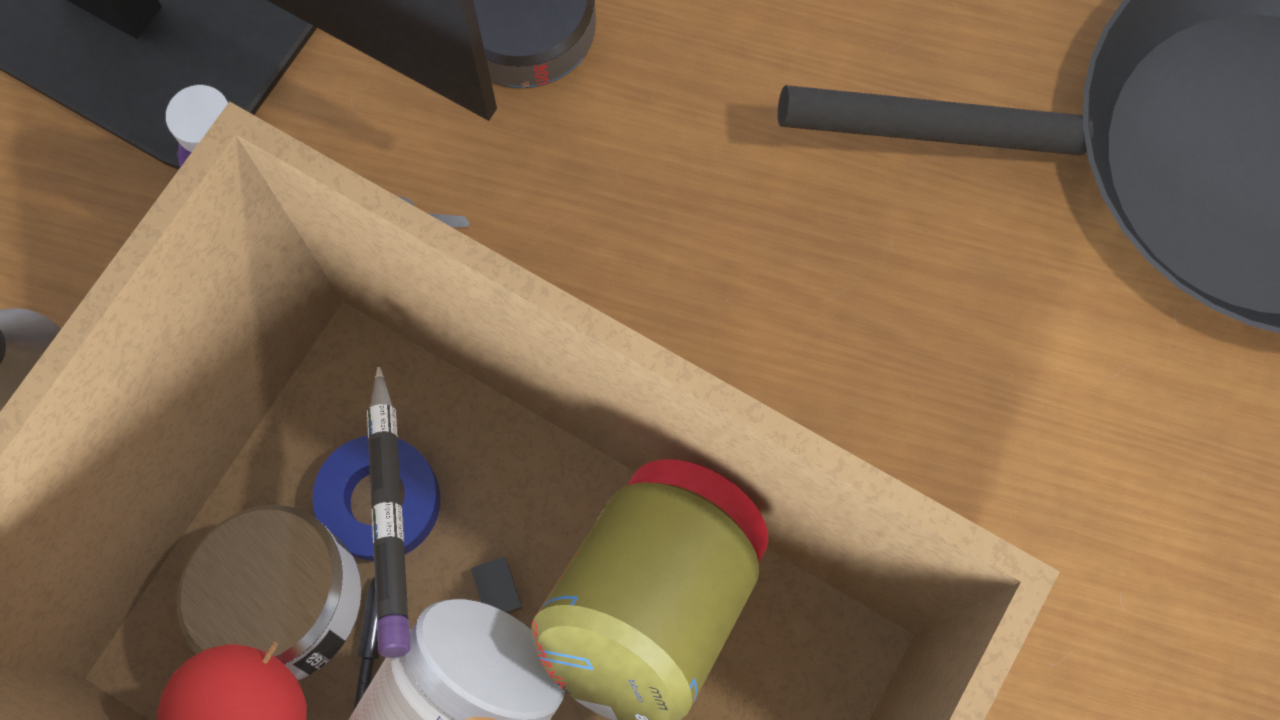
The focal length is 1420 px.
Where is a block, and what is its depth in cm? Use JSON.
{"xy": [497, 585], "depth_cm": 73.7}
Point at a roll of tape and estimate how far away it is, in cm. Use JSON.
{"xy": [351, 472], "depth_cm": 74.5}
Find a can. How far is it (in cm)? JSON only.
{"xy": [271, 588], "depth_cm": 68.8}
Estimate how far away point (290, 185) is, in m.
0.61
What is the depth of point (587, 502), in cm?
76.0
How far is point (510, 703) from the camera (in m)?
0.59
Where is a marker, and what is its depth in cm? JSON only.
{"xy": [387, 525], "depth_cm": 62.7}
